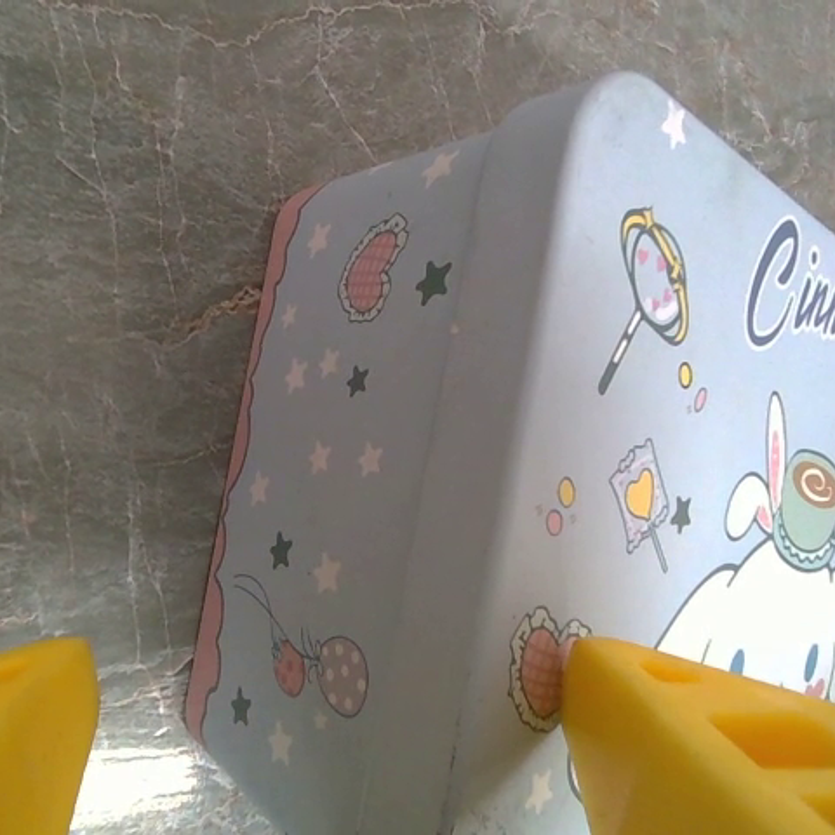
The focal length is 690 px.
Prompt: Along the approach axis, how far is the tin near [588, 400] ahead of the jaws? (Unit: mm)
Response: 13 mm in the pointing direction.

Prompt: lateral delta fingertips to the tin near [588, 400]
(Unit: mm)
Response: Should be 34 mm to the right.

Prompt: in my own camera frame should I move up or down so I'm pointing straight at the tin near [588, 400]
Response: Go up to aim at the tin near [588, 400].

